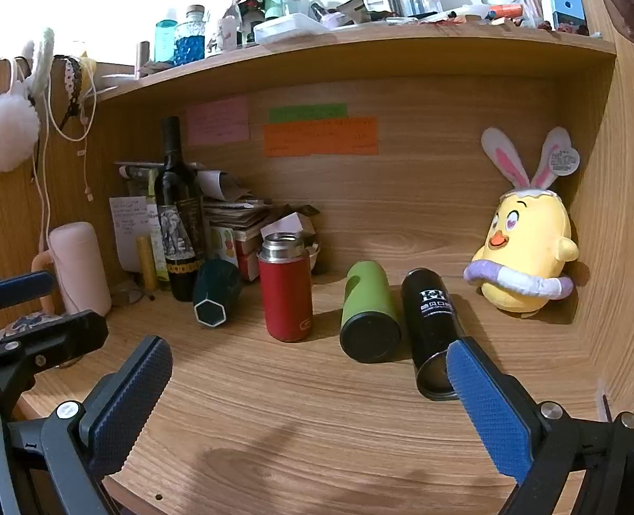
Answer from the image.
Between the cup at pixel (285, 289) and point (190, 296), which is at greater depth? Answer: Point (190, 296), by depth.
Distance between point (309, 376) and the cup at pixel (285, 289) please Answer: 104 mm or so.
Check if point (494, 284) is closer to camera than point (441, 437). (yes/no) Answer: No.
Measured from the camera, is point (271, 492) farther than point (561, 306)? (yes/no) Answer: No.
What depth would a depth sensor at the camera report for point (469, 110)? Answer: I'd say 454 mm.
